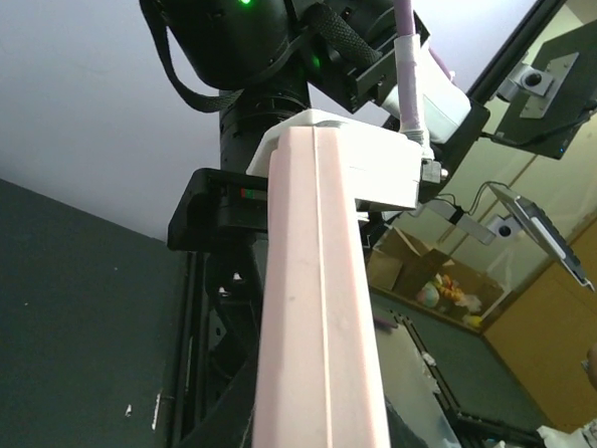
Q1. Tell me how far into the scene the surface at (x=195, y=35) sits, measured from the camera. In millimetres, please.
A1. 177

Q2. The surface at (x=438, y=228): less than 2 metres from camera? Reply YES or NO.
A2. NO

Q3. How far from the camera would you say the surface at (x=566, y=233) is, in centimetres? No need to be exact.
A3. 338

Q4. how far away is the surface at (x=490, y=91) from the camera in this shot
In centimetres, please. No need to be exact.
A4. 71

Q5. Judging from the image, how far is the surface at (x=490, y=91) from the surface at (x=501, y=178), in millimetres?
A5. 2603

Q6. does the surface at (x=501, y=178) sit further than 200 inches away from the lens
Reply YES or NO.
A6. NO

